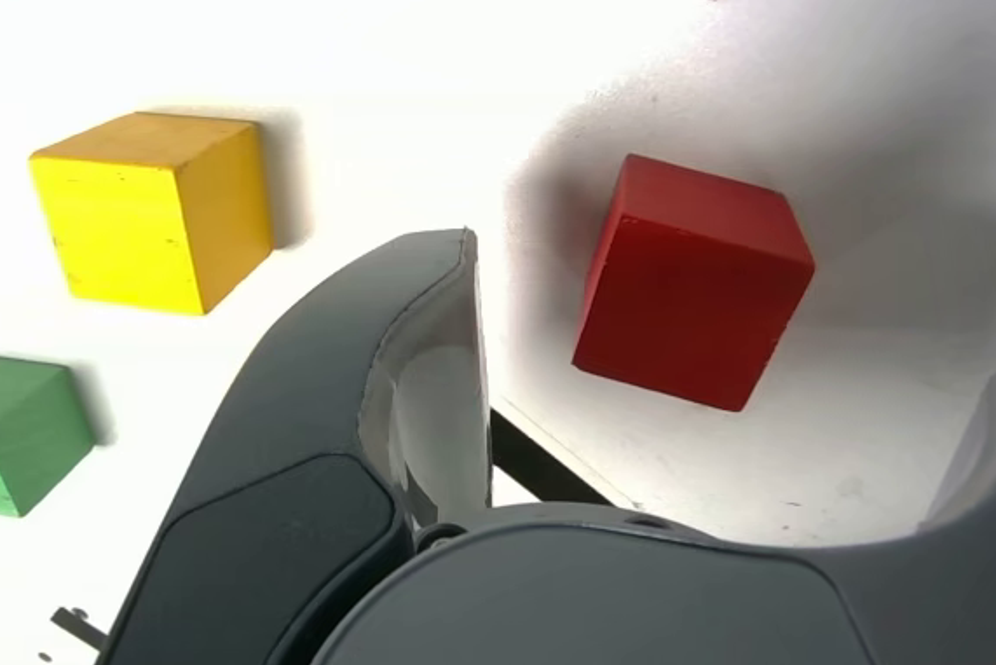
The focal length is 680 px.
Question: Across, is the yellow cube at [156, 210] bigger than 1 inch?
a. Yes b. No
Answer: a

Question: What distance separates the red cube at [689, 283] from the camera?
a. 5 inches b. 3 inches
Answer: a

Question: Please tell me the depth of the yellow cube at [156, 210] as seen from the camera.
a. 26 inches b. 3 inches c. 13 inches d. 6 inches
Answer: d

